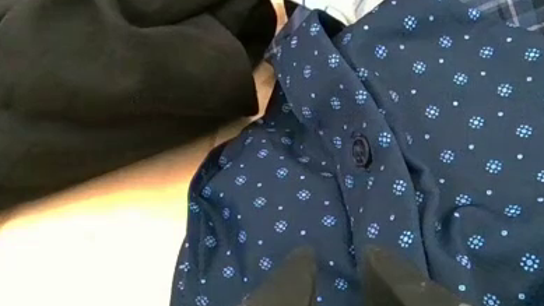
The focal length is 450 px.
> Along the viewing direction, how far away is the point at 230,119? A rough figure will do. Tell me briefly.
Looks like 239 mm.
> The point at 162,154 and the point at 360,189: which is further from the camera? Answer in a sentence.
The point at 162,154 is farther.
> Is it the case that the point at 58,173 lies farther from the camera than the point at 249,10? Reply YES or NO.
NO
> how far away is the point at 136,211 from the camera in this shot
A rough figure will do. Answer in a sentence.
The point at 136,211 sits about 211 mm away.
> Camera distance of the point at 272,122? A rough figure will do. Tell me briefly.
220 mm, roughly.
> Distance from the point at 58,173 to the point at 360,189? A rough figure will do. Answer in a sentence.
I get 141 mm.
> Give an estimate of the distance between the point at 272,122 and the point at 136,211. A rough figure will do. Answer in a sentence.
It comes to 76 mm.
